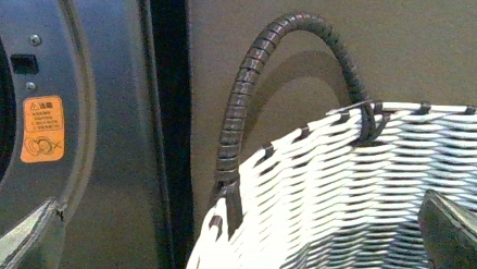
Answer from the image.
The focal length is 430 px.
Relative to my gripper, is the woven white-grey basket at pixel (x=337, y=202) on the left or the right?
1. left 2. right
2. right

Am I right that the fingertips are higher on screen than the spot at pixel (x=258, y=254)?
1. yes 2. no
1. yes

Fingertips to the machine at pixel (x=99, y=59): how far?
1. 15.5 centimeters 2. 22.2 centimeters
2. 22.2 centimeters

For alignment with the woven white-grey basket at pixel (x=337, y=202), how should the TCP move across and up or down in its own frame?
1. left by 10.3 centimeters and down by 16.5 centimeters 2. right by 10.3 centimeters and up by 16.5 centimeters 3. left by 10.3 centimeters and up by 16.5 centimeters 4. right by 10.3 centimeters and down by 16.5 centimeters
4. right by 10.3 centimeters and down by 16.5 centimeters

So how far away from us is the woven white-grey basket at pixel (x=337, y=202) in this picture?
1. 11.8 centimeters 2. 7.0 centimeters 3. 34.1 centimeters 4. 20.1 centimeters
3. 34.1 centimeters

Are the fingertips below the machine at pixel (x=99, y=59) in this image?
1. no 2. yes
2. yes

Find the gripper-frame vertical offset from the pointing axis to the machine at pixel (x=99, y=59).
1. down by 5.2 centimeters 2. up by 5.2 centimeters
1. down by 5.2 centimeters

